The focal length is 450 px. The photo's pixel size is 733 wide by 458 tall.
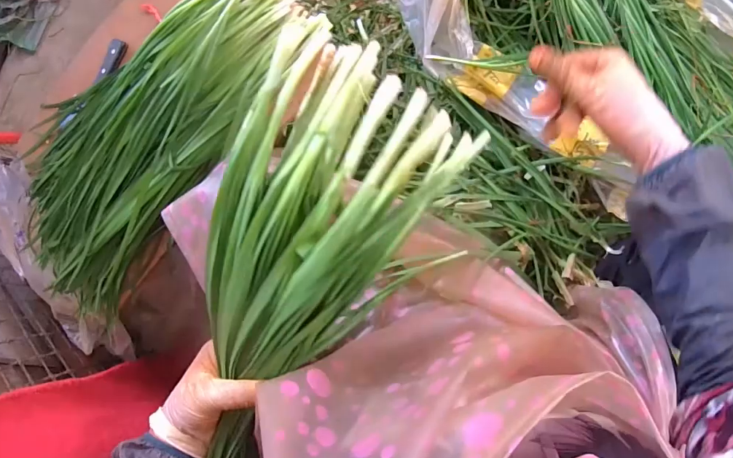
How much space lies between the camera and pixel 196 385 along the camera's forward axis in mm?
298

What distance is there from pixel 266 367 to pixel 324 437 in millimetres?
80

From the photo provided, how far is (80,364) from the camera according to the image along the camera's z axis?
62.4 centimetres

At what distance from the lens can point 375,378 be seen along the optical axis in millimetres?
321

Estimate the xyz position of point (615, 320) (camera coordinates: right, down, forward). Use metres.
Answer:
(0.253, 0.092, 0.399)

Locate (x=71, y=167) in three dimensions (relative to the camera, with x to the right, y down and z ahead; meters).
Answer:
(-0.399, -0.084, 0.507)

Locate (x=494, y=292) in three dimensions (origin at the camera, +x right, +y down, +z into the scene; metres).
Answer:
(0.128, 0.063, 0.433)

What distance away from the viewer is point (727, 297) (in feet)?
0.739

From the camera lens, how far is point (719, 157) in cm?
24.2

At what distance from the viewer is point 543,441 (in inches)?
8.02

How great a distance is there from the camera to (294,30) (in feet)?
0.884

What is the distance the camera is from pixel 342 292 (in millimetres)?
296

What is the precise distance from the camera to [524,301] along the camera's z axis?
0.424 m

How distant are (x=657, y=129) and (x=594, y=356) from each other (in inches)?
7.93
